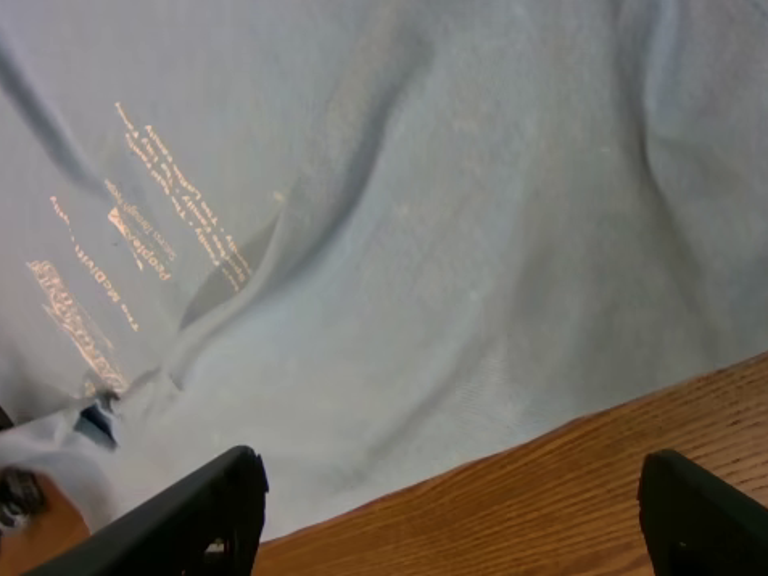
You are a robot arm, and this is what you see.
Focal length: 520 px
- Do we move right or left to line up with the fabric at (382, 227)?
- Left.
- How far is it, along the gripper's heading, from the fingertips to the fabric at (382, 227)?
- Around 115 mm.
